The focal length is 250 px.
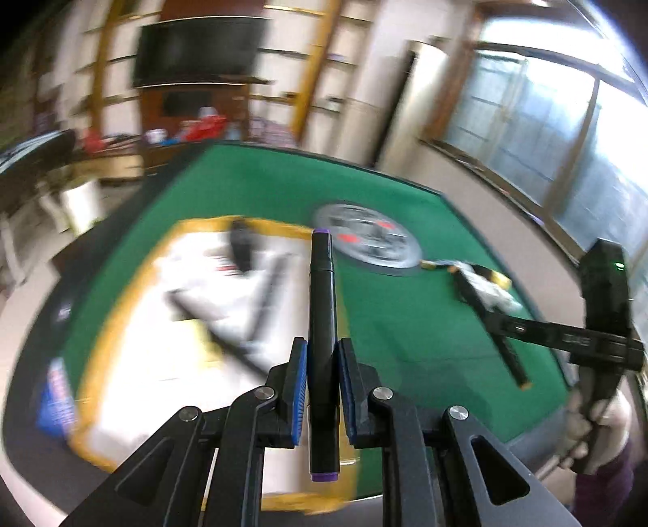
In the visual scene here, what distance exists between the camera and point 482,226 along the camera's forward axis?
1.29 m

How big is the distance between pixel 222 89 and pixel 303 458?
2434 mm

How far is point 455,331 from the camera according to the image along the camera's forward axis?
0.31m

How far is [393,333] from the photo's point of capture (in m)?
0.28

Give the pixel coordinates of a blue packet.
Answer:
(58, 393)

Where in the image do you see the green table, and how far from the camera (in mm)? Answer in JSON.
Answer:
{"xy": [397, 307], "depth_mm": 315}

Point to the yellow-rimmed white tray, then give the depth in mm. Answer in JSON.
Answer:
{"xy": [134, 300], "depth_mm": 189}

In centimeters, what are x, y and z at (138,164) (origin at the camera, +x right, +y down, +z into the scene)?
(-154.3, -98.5, 153.3)

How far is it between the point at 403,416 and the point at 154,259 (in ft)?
0.88

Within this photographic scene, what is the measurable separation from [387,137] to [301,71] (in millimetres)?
974

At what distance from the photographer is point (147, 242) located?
10.84 inches

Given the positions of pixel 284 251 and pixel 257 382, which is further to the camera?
pixel 284 251

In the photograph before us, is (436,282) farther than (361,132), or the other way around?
(361,132)

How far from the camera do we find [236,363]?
0.20m

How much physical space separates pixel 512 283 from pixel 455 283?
253mm

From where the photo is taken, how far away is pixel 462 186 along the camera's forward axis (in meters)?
1.45

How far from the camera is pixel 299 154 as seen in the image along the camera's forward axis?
2.279 ft

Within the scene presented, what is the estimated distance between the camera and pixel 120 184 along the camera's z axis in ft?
5.28

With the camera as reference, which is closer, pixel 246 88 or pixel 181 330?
pixel 181 330

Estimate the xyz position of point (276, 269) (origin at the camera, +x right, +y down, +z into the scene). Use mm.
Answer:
(-52, -12, 296)
